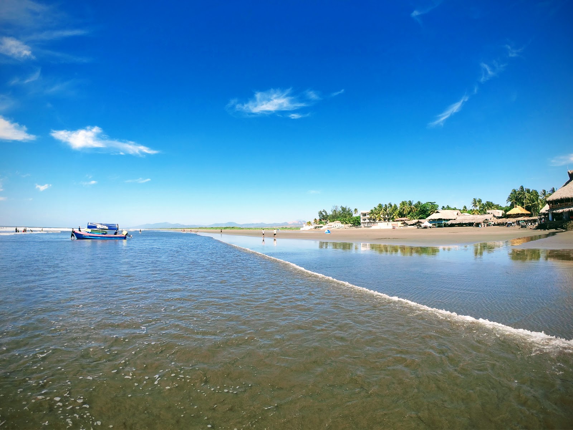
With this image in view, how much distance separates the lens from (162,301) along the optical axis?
989 cm

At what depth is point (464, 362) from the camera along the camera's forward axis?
5.07 m

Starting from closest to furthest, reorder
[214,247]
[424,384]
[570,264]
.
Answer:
[424,384] < [570,264] < [214,247]

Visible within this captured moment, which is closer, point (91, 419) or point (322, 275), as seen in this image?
point (91, 419)

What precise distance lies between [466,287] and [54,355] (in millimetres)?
13571

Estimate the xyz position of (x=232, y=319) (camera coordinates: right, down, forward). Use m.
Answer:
(-1.64, 3.16, 7.84)

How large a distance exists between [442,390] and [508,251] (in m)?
23.0

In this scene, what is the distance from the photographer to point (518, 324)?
682cm

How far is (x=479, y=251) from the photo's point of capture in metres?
23.0

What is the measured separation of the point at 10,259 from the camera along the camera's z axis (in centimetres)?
2298

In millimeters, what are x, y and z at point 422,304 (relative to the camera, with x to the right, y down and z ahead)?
(4634, 3050, 8820)

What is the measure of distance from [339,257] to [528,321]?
15539 mm

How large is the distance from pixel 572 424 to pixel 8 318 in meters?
13.3

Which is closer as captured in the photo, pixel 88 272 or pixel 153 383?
pixel 153 383

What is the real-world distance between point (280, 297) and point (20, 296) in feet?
34.8

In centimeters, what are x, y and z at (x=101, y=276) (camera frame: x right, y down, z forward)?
(-1082, 359, 1515)

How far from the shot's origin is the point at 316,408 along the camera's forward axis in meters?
3.90

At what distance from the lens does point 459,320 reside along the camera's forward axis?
7246mm

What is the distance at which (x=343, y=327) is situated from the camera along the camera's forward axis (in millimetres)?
7070

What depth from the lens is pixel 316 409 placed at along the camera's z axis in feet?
12.7

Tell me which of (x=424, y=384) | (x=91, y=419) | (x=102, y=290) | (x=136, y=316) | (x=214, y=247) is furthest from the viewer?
(x=214, y=247)

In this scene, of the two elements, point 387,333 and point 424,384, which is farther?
point 387,333

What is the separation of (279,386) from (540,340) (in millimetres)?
6034
